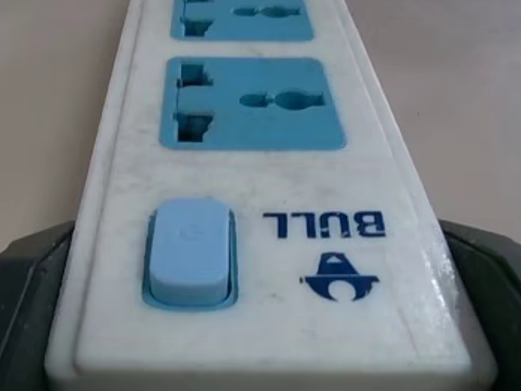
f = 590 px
Which should you avoid if you want the smaller object, the power strip or the blue switch?
Answer: the power strip
Is it a mistake to think the power strip is smaller in real life than the blue switch?
Answer: yes
